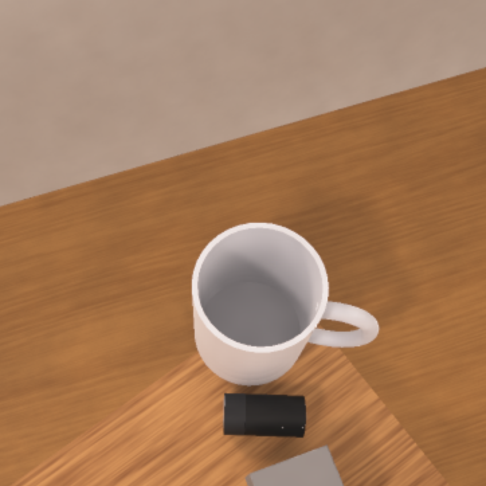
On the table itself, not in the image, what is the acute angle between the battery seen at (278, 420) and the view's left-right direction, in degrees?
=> 1
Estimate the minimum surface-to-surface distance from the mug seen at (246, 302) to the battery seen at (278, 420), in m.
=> 0.008
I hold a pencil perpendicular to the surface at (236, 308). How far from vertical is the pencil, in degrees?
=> 0
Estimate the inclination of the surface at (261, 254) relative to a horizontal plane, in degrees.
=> 90
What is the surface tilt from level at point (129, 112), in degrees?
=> 90
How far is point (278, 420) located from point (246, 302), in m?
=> 0.086
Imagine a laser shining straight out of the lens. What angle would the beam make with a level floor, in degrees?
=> 68
